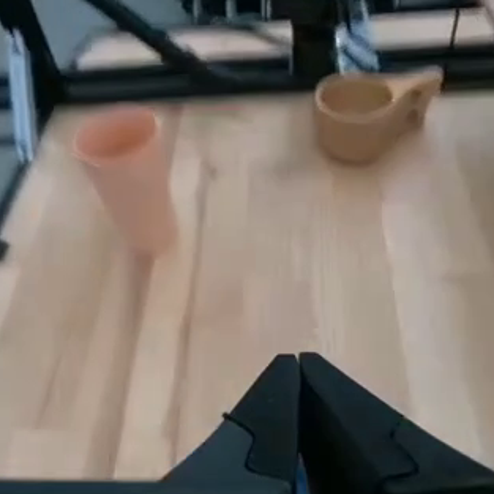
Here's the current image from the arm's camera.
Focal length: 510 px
What width must the gripper clear to close on the tan mug at x=371, y=108?
A. 194 mm
B. 57 mm
C. 129 mm
D. 86 mm
Answer: D. 86 mm
